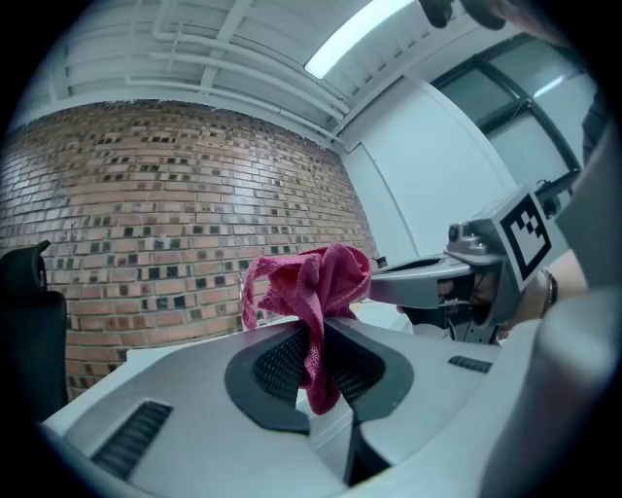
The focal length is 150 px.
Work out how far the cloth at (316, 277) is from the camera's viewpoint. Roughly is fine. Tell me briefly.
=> Somewhere near 93 millimeters.
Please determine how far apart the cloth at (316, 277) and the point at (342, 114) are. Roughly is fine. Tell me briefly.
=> Just about 2177 millimeters.
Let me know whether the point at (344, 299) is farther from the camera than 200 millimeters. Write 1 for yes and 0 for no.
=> 0
